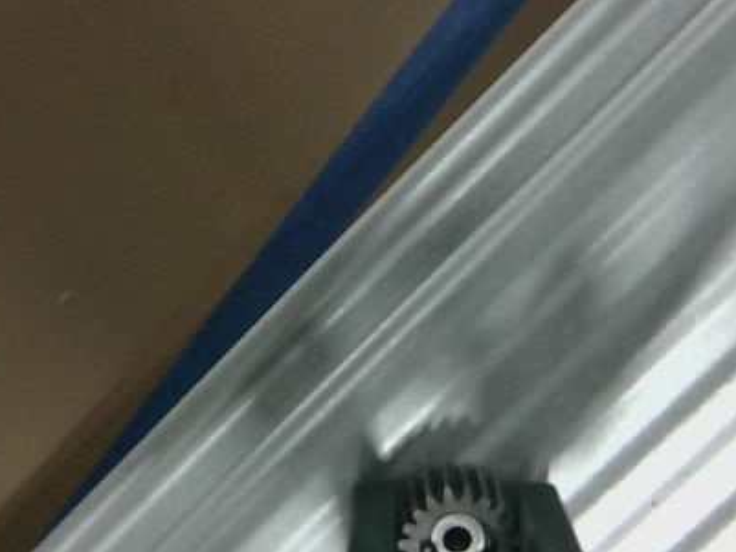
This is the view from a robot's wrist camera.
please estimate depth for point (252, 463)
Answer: 15.3 cm
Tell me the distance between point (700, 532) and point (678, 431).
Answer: 1.9 cm
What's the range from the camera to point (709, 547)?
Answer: 15.4 cm
